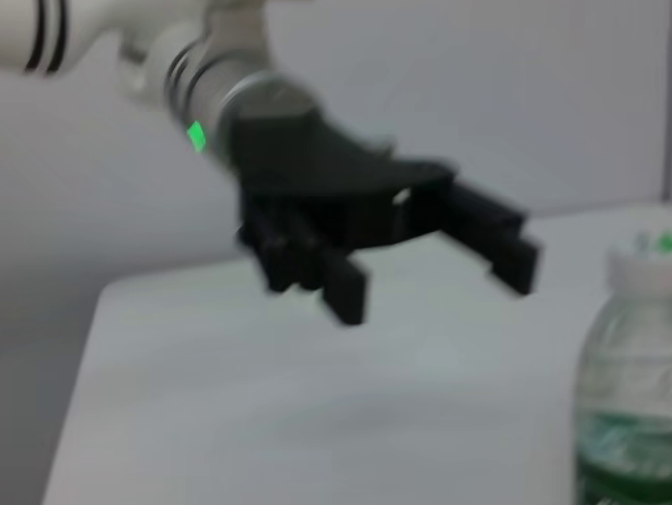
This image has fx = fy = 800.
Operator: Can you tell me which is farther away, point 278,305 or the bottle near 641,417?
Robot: point 278,305
